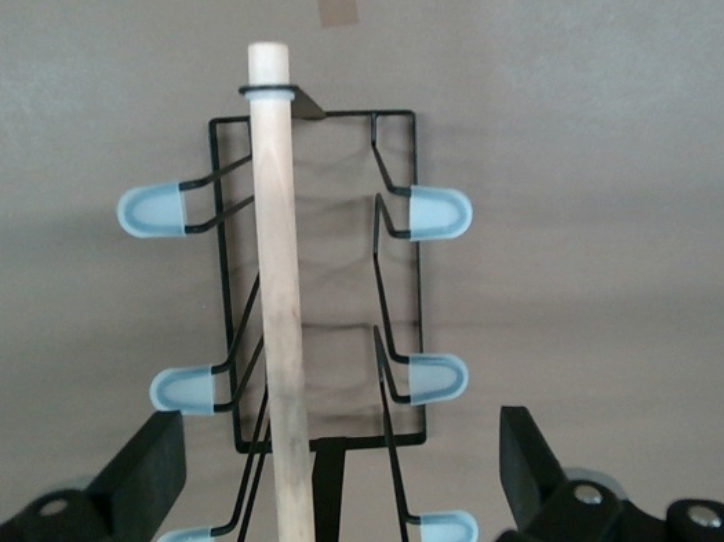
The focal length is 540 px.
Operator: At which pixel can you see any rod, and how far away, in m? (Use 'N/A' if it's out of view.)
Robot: (280, 295), 0.18 m
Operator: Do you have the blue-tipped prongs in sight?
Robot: yes
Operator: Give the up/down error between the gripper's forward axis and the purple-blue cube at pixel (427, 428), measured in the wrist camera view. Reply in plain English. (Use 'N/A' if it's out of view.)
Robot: N/A
